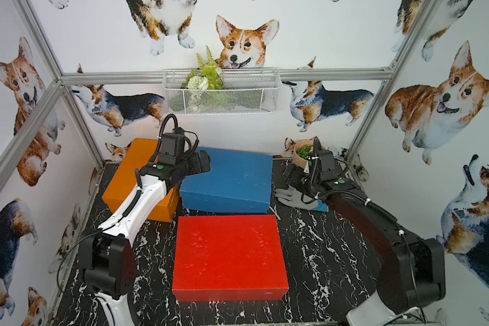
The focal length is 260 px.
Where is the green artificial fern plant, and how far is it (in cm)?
(207, 76), 84.0 cm
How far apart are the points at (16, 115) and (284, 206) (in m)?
0.953
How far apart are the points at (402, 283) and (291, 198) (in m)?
0.616
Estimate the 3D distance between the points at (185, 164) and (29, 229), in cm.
50.0
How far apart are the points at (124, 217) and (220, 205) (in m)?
0.522
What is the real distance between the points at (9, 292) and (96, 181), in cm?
61.0
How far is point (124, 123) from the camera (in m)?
1.121
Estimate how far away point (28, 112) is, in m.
0.789
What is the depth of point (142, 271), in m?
0.904
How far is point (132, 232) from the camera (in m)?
0.520
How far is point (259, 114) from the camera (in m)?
0.932
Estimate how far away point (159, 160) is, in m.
0.696
